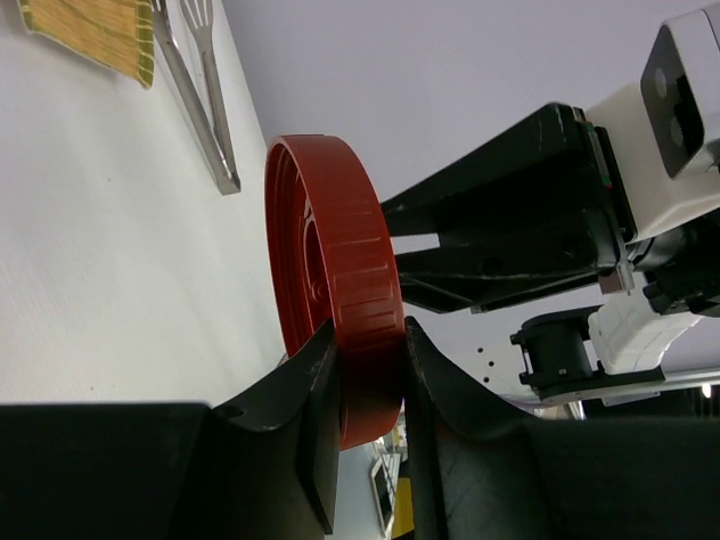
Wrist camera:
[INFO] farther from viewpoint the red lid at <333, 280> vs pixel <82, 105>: Pixel <82, 105>.
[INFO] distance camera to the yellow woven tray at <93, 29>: 39.2 cm.
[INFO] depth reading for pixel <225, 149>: 59.1 cm.
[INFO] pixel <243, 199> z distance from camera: 65.0 cm.
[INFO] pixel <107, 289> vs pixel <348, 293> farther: Pixel <107, 289>.
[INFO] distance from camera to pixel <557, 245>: 17.1 cm.
